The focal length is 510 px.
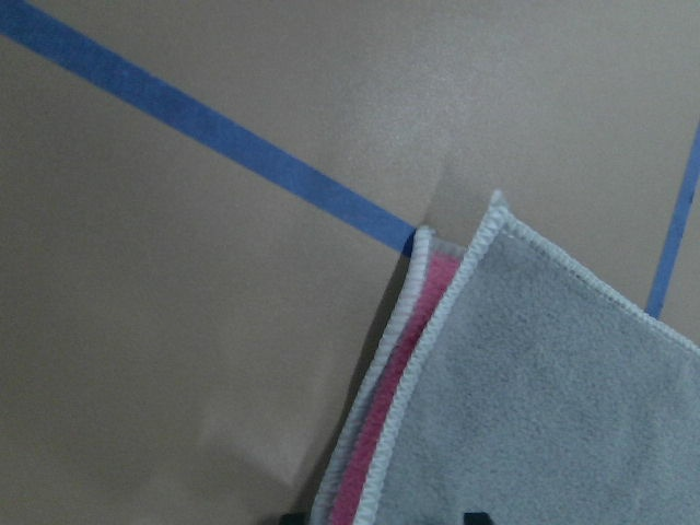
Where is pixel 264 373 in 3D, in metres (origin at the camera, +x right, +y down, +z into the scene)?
(-0.026, 0.033, 0.152)

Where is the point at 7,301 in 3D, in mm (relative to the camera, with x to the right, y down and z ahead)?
(-85, 9, 125)

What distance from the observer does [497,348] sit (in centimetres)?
18.1

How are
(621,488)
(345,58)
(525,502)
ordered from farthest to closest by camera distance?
(621,488)
(525,502)
(345,58)

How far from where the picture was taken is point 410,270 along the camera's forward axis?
16.7 cm

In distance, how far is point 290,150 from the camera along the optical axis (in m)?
0.154

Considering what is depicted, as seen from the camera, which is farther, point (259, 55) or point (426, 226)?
point (426, 226)

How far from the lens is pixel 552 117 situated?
197mm

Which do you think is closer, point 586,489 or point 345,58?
point 345,58

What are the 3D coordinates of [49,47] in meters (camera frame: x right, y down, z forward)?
(-0.076, -0.055, 0.128)

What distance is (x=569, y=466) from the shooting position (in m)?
0.196

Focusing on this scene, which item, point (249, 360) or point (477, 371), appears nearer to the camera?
point (249, 360)

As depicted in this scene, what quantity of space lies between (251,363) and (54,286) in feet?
0.184

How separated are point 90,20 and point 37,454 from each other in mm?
112

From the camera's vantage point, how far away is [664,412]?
220mm

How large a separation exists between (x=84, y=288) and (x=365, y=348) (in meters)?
0.084

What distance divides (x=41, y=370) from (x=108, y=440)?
0.025 metres

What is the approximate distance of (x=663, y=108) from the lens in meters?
0.224

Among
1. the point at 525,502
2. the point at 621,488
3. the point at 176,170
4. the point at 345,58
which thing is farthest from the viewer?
the point at 621,488

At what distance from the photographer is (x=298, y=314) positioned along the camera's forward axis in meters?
0.156

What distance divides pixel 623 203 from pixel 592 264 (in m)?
0.031

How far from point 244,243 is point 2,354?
0.066m

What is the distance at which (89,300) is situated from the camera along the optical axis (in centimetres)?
13.2
